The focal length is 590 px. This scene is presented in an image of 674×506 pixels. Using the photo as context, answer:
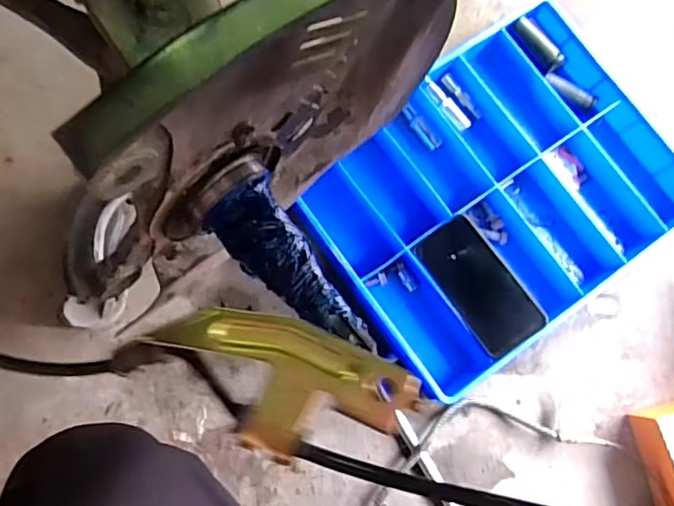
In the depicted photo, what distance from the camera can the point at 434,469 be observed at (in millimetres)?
720

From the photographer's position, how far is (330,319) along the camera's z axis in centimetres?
28.9

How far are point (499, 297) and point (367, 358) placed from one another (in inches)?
21.22

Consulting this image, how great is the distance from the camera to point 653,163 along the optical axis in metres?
0.794

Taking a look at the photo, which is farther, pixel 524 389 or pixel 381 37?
pixel 524 389

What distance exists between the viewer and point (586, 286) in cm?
77.4

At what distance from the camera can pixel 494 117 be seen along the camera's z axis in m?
0.782

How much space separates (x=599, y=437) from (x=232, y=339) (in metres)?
0.681

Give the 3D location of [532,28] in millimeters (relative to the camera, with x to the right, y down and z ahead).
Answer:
(252, -292, 788)

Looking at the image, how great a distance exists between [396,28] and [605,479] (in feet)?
2.233

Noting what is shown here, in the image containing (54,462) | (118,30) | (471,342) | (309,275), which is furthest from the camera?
(471,342)

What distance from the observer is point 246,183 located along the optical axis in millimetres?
296

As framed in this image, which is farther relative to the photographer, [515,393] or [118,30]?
[515,393]

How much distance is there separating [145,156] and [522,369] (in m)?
0.648

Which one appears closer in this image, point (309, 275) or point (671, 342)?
point (309, 275)

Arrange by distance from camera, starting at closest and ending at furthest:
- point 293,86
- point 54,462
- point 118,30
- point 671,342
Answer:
point 118,30, point 293,86, point 54,462, point 671,342

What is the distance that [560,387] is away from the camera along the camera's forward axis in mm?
770

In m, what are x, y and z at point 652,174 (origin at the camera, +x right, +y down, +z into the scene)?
(0.405, -0.102, 0.793)

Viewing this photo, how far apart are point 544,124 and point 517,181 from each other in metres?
0.092

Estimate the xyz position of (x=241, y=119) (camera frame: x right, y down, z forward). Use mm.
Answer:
(-42, -58, 256)

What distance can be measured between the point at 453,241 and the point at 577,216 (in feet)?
0.533

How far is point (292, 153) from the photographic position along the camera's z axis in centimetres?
35.7

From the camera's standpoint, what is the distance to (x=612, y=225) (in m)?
0.800
